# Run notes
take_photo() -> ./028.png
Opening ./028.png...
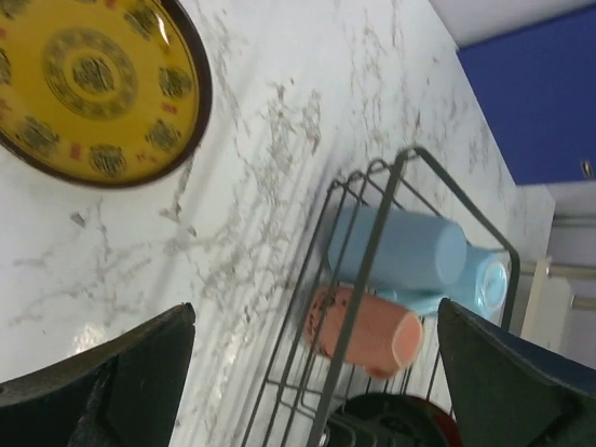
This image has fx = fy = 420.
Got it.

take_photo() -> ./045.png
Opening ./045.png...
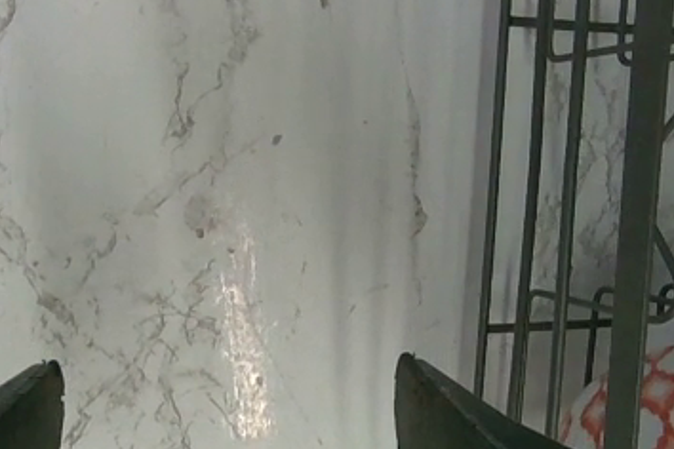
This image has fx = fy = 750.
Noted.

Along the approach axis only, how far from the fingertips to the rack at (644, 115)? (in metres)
Roughly 0.062 m ahead of the tips.
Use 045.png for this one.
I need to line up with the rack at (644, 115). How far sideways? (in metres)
0.099 m right or so.
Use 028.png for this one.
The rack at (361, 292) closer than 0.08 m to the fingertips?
Nope
